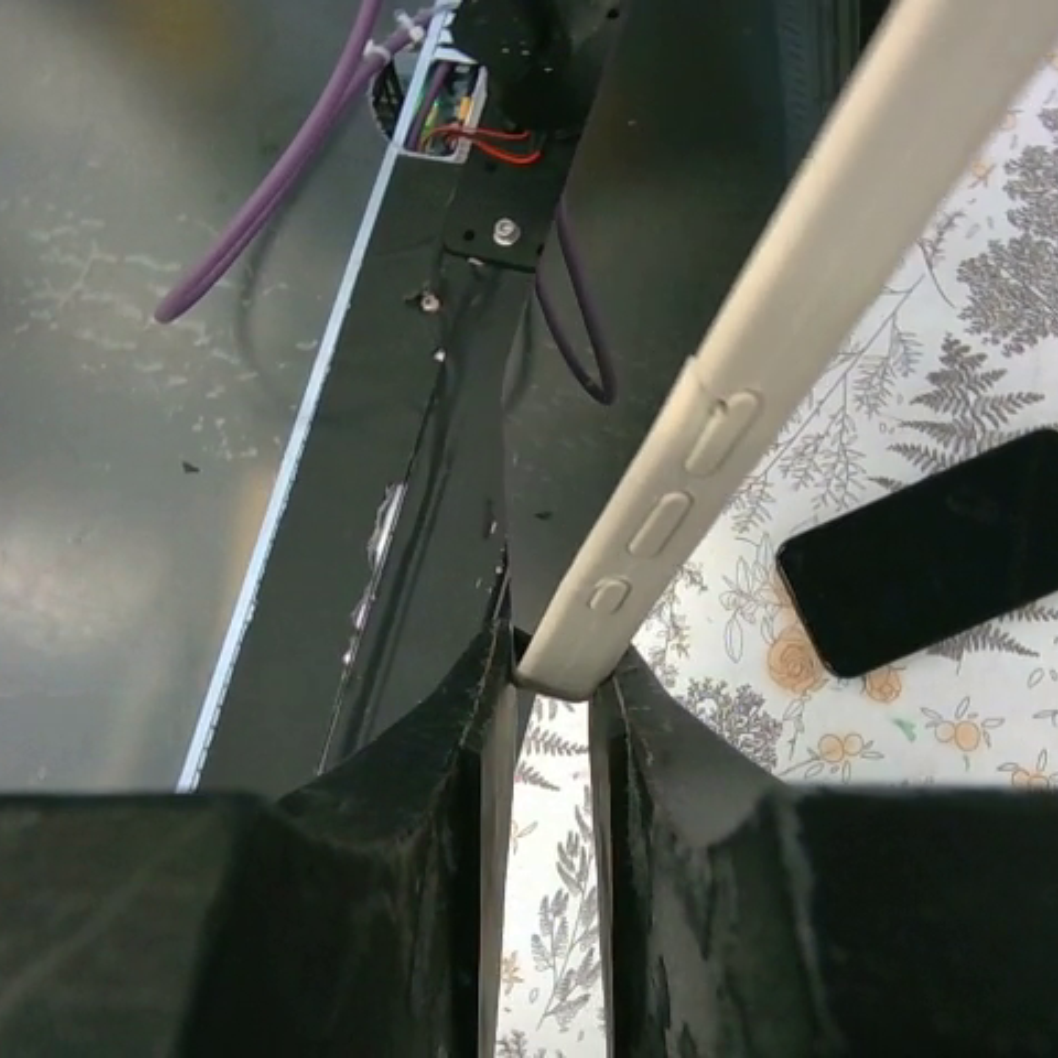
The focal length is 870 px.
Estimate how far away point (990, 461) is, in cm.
40.1
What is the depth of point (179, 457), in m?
0.46
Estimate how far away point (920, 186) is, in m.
0.06
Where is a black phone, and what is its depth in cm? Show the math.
Position in the image: (1006, 527)
Edges: (919, 481), (981, 622)
Size in pixels = sqrt((981 - 919)^2 + (622 - 481)^2) = 154 px
Actual size: about 7.1 cm
Distance = focal length * actual size / size in pixels = 870 * 7.1 / 154 = 40.1 cm
